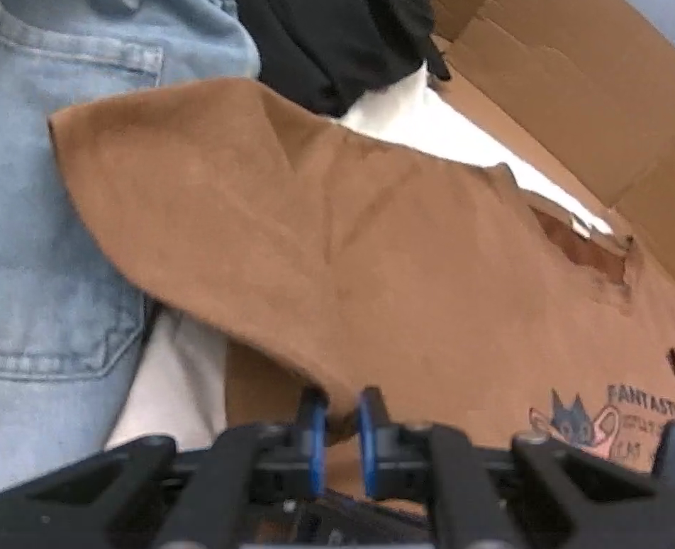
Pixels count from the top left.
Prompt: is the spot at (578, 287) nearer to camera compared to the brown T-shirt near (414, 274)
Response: No

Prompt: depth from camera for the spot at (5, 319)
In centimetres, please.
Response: 17.3cm

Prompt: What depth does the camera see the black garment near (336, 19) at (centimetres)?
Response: 34.5cm

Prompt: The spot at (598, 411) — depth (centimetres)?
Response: 34.1cm

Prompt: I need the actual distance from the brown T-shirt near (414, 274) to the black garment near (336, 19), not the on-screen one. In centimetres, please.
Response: 19.0cm

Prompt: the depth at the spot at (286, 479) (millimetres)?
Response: 95mm

